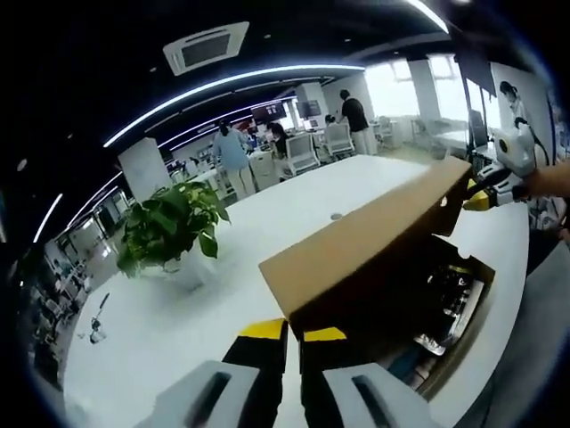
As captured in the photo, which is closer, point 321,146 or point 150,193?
point 321,146

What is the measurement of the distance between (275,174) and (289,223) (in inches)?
99.70

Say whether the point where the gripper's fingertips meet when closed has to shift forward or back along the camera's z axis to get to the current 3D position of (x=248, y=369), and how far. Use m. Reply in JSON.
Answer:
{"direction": "back", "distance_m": 0.071}

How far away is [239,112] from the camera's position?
192.47 inches

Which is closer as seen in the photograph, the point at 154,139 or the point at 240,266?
the point at 240,266

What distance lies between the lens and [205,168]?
445.9 centimetres

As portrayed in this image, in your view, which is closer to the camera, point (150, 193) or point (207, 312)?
point (207, 312)

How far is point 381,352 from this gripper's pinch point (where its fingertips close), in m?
0.21

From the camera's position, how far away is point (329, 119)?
9.427 ft

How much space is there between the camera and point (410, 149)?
11.257 feet

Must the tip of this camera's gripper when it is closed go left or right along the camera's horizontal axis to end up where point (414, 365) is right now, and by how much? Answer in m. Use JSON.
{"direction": "right", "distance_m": 0.170}

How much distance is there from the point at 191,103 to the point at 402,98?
201.28 inches

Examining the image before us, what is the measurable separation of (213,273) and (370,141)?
378.6cm

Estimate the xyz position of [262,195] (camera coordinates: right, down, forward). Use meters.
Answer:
(-0.171, -0.199, 0.990)

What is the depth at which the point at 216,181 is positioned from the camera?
116.51 inches

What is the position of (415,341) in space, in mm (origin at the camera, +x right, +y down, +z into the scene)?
(179, 161, 199)

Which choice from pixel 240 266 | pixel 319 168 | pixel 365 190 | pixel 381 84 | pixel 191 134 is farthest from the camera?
pixel 191 134

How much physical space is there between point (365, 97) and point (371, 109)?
407 millimetres

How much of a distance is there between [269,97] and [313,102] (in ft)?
9.19

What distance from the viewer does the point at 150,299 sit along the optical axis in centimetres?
49.6

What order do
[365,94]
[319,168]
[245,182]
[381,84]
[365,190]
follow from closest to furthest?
[365,190]
[319,168]
[245,182]
[381,84]
[365,94]

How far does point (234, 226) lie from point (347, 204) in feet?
1.52

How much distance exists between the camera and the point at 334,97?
15.301 ft

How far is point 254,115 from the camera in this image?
2.64 m

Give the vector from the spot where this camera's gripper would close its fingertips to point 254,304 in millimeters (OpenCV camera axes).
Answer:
(-87, 111, 272)

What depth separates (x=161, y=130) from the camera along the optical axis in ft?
12.92

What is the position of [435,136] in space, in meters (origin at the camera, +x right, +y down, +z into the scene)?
(1.704, -1.150, 1.548)
